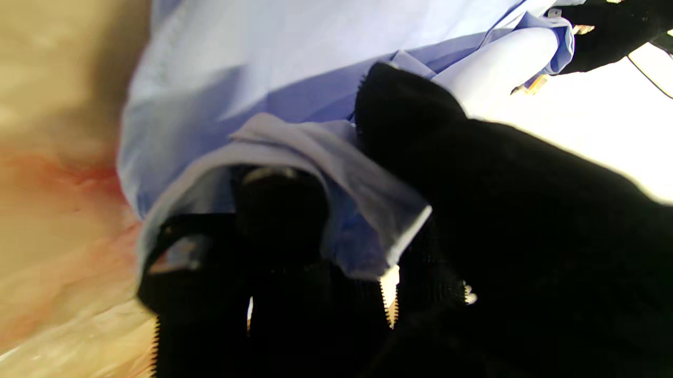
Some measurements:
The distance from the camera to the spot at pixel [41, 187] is 0.081 m.
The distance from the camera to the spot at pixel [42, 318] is 0.115 m.
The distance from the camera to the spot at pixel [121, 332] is 0.169 m.
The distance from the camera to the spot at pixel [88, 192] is 0.093 m.
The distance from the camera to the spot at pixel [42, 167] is 0.078 m.
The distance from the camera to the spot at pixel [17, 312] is 0.104 m.
